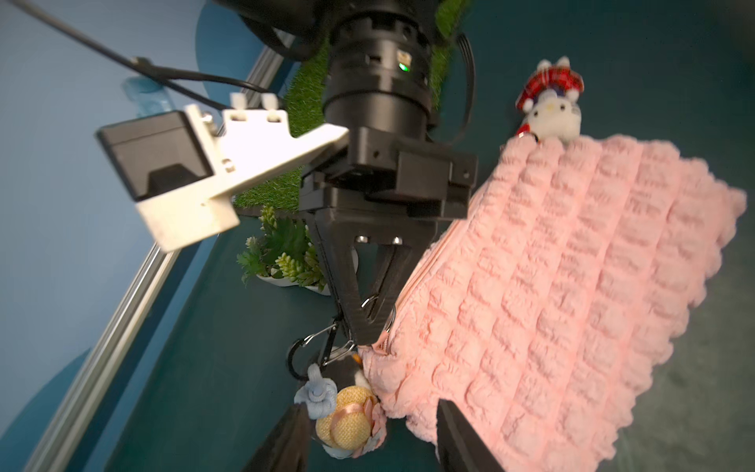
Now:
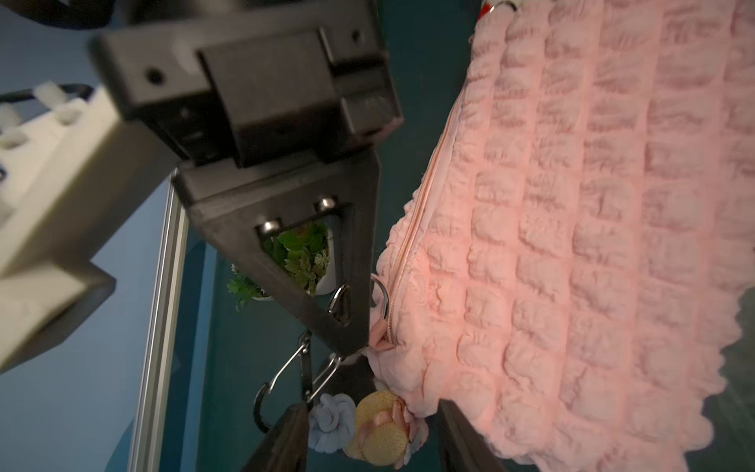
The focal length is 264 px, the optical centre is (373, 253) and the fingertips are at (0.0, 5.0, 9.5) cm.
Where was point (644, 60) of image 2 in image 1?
[612, 215]
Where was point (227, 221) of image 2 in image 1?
[343, 226]
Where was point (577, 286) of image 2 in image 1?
[532, 352]
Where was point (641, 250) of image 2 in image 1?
[581, 341]
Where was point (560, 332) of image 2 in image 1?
[513, 381]
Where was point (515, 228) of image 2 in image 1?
[500, 297]
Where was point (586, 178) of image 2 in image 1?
[557, 279]
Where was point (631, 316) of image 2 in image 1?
[564, 385]
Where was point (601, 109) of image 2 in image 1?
[578, 235]
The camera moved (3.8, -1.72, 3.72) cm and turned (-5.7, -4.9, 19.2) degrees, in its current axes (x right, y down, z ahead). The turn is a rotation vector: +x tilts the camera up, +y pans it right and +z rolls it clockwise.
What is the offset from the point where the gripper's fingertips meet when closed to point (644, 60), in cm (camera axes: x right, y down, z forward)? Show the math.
In image 1: (612, 215)
Lens distortion: small, but non-square pixels can throw off triangulation
Depth ≈ 14.9 cm
Right of the camera ≈ 15.3 cm
Down from the camera ≈ -10.2 cm
From the fingertips = (right, down, depth) − fingertips = (15.3, -10.2, 14.9) − (0.0, 5.0, 9.5) = (15.3, -15.2, 5.4) cm
Between the fingers? no
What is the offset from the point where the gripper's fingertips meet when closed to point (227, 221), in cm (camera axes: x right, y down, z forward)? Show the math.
In image 1: (343, 226)
Lens distortion: small
Corrected for the turn = (343, 226) rotated by (5.7, 4.9, -19.2) degrees = (353, 208)
Disparity in x = 353 − 227 = 126 px
Pixels from centre = 353 − 373 = -20 px
Depth = (focal length × move right − pixels from centre × move ahead) ÷ disparity = (264 × 3.8 − (-20) × 3.72) ÷ 126 = (1003.2 − (-74.4)) ÷ 126 = 1077.6 ÷ 126 = 8.6 cm
Right of the camera = (x − centre x) × depth ÷ focal length = (227 − 373) × 8.6 ÷ 264 = -4.8 cm
Down from the camera = (y − centre y) × depth ÷ focal length = (221 − 253) × 8.6 ÷ 264 = -1.0 cm
From the fingertips = (right, down, depth) − fingertips = (-4.8, -1.0, 8.6) − (0.0, 5.0, 9.5) = (-4.8, -6.0, -0.9) cm
Between the fingers? no
